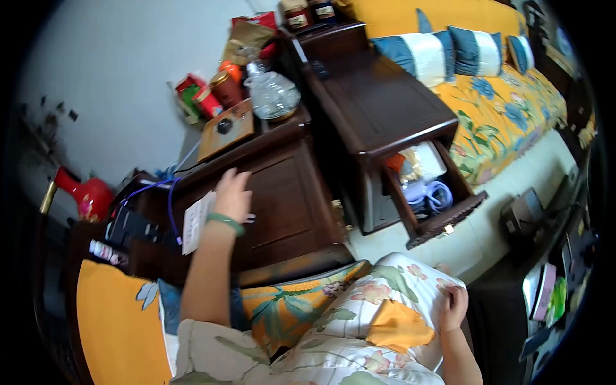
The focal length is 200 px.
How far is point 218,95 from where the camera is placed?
0.735m

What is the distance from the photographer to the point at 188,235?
45.3cm

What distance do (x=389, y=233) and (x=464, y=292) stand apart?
0.585m

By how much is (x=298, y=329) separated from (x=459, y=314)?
1.461 feet

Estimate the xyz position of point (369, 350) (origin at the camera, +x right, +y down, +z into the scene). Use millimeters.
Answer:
(120, 293, 243)

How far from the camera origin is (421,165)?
0.435m

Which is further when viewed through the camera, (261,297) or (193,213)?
(261,297)

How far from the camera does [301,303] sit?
513 mm

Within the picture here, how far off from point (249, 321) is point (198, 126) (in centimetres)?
92.0

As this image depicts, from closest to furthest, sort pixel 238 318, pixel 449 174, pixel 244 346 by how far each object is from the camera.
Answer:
1. pixel 244 346
2. pixel 449 174
3. pixel 238 318

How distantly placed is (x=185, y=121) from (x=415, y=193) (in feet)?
3.457

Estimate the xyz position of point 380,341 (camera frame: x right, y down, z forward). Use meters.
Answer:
(0.153, 0.306, 0.272)

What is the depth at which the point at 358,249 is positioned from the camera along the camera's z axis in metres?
0.932

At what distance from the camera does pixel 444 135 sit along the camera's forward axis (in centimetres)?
40.7

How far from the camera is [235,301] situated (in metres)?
0.547

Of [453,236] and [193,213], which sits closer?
[193,213]

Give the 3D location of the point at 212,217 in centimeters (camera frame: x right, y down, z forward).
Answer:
(-16.2, 5.8, 32.8)

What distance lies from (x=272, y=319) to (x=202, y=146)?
0.638 m

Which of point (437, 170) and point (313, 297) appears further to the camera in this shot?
point (313, 297)

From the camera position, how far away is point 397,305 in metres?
0.356

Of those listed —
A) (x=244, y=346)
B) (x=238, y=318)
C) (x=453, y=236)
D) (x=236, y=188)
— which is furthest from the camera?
(x=453, y=236)

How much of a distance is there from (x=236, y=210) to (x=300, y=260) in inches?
13.17

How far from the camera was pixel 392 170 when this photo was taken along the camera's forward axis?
0.467 meters
